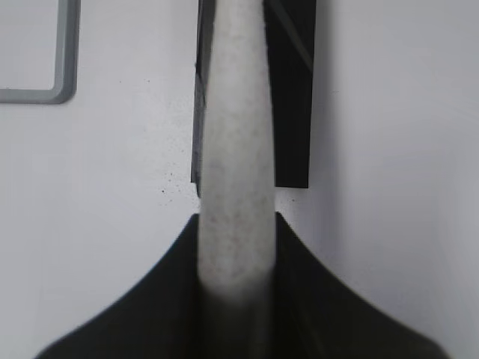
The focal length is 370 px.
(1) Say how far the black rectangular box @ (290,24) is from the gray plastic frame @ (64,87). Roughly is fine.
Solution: 7 inches.
